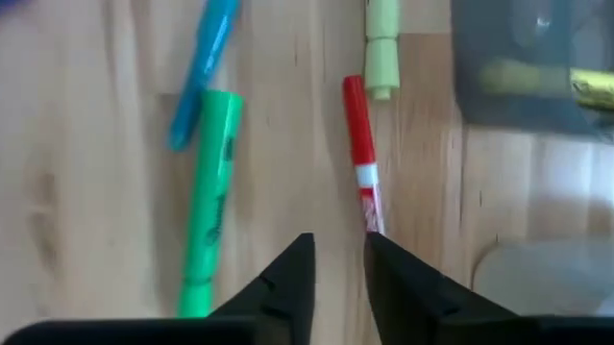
Input: As pictured, are the gripper fingers to the left or the right of the green highlighter at (205, 198)?
Output: Right
Input: If the gripper kept going straight, would its path pass within 4.1 cm of the red marker at (360, 146)? Yes or no?
Output: Yes
Input: On screen, relative to the green highlighter at (205, 198), is the red marker at (360, 146) up or down?
Output: Up
